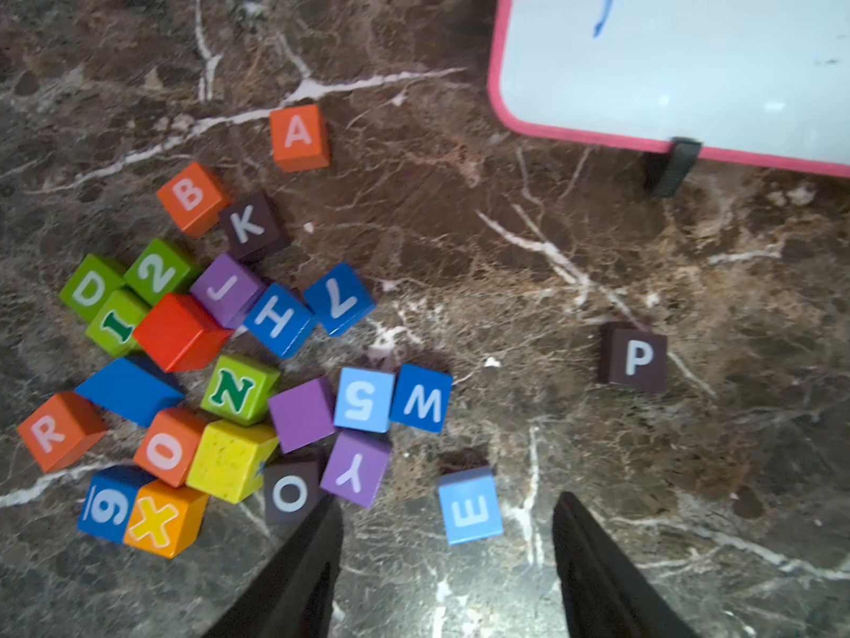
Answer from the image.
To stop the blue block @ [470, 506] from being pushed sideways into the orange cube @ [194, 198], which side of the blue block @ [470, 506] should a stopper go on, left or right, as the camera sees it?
left
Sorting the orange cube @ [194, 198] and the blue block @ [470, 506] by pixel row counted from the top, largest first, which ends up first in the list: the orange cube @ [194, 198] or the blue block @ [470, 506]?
the blue block
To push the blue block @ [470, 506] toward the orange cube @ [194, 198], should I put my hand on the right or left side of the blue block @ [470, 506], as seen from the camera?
right
